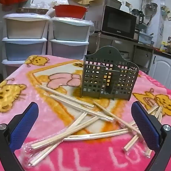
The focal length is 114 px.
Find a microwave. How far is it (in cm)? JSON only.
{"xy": [116, 22], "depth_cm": 96.9}
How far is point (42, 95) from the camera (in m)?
0.324
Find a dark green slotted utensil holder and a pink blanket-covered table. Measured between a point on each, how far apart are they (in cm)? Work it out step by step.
Dark green slotted utensil holder: pixel (108, 78), depth ≈ 34.6 cm
Pink blanket-covered table: pixel (98, 163), depth ≈ 14.5 cm
Gap in the image plane ≈ 14.7 cm
Depth gap = 34.6 − 14.5 = 20.1 cm
Distance = √(gap in the image plane² + depth gap²) = √(14.7² + 20.1²) = 24.9 cm
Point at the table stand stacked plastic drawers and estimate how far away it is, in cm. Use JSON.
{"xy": [26, 39], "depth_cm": 71.2}
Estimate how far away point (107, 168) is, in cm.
13.4
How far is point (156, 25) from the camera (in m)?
1.657
